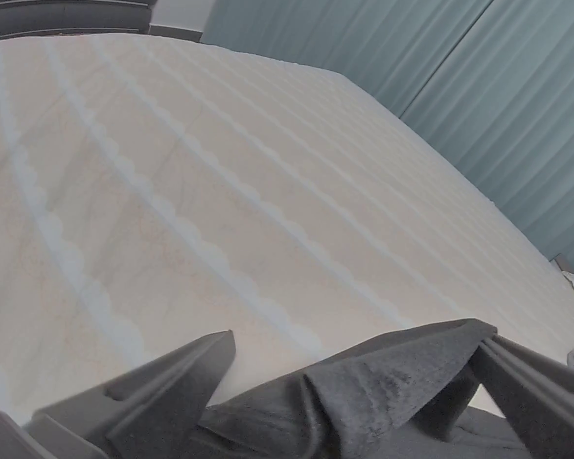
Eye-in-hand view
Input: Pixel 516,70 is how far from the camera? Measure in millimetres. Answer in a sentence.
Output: Relative to the camera, pixel 516,70 sits at a depth of 750 mm.
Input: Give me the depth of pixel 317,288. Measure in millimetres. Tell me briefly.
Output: The photo places pixel 317,288 at a depth of 205 mm.
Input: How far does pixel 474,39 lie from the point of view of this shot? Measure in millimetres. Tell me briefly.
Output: From the lens, pixel 474,39 is about 800 mm away.
